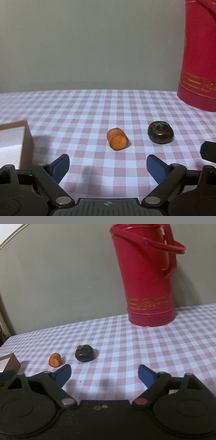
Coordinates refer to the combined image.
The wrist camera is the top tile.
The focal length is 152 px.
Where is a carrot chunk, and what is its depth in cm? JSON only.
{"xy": [117, 142], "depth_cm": 21.5}
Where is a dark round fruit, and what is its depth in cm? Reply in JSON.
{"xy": [161, 135], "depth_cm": 22.1}
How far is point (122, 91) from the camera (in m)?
0.417
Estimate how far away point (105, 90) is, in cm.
42.3
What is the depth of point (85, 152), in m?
0.219
